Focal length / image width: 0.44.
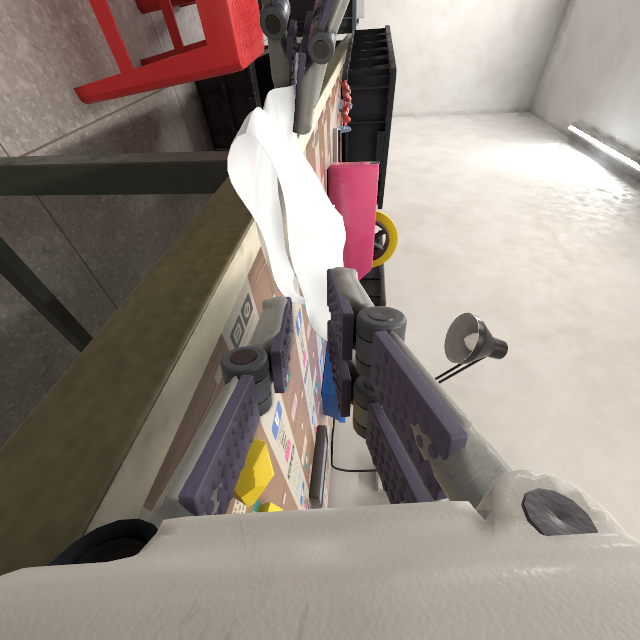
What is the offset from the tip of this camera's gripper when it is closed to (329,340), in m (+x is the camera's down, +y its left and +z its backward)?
(0.005, -0.009, -0.010)

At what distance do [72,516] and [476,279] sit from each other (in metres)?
1.712

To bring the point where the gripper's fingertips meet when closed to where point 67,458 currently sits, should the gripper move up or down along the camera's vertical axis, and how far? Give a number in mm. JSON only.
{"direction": "down", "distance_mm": 31}

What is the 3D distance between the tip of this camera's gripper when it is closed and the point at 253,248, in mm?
64

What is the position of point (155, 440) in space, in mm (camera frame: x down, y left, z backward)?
(36, 49, -89)

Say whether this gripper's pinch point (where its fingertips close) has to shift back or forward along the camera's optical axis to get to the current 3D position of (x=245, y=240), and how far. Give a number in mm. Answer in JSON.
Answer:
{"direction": "forward", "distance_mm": 22}

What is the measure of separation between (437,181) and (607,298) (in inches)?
58.35

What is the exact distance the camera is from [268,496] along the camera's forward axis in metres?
0.216

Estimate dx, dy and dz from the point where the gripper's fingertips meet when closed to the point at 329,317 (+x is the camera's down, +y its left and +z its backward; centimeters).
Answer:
(-0.6, -0.9, -4.0)

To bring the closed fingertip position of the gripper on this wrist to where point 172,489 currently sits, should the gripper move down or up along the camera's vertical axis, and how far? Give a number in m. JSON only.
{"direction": "down", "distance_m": 0.028}

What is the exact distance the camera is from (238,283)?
5.73 inches

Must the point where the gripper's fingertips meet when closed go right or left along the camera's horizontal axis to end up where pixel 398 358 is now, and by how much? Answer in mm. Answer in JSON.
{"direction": "right", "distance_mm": 23}

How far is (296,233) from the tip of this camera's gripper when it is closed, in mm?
64

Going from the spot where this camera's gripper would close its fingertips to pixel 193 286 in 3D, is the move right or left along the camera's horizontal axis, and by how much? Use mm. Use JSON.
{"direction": "left", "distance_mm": 48}

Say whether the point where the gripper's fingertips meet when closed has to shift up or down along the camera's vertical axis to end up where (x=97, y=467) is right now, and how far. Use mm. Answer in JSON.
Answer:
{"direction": "down", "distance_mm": 32}

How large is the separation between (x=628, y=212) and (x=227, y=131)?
2.473 m

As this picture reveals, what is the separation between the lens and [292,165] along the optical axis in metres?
0.209

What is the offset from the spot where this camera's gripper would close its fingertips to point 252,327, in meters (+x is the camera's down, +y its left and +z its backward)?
(0.000, 0.034, -0.038)

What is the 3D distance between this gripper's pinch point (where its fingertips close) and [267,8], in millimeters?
175

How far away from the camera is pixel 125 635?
1.06 inches
